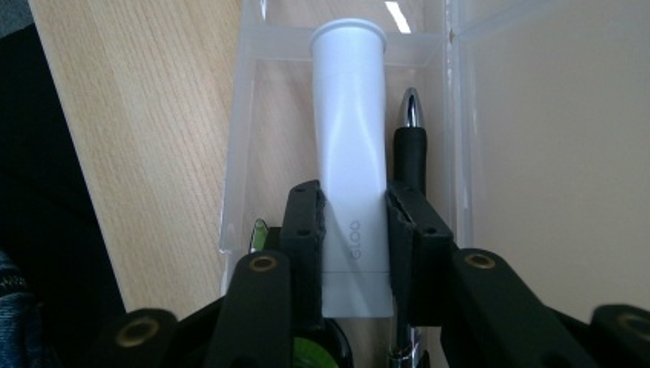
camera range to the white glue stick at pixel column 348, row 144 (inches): 3.7
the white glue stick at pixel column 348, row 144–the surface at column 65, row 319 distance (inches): 6.9
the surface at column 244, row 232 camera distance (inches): 4.7
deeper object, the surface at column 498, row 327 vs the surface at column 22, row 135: surface at column 22, row 135
